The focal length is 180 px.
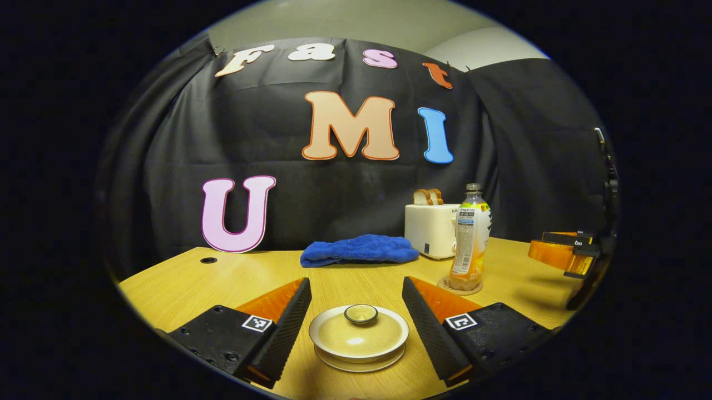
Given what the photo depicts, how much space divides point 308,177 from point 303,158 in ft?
0.280

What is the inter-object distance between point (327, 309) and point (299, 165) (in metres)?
0.545

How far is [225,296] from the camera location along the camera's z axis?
0.220m

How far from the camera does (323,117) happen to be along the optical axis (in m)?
0.591

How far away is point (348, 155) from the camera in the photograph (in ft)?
2.100

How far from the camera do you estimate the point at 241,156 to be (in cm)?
57.6

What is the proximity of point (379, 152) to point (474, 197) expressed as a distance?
473 mm

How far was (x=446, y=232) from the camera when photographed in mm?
451

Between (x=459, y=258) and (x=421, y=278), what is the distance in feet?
0.390

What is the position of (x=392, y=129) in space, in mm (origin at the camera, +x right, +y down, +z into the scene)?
(155, -346, 678)

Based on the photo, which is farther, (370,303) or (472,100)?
(472,100)

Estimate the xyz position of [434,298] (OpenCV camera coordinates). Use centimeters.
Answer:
(5.5, 7.7, 10.0)

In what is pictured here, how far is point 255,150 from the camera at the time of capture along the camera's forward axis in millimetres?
584

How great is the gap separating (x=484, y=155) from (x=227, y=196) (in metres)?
1.295

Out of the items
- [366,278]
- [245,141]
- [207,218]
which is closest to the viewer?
[366,278]

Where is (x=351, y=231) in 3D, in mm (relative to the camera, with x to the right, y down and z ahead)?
(-17, 133, 693)

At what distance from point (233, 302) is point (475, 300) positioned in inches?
16.60

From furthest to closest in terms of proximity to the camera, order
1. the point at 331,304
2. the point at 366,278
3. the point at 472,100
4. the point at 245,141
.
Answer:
1. the point at 472,100
2. the point at 245,141
3. the point at 366,278
4. the point at 331,304

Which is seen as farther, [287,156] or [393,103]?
[393,103]

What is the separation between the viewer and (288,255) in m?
0.542

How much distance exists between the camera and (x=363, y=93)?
2.099ft

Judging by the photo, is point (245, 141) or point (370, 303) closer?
point (370, 303)

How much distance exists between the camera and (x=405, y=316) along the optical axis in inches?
8.15
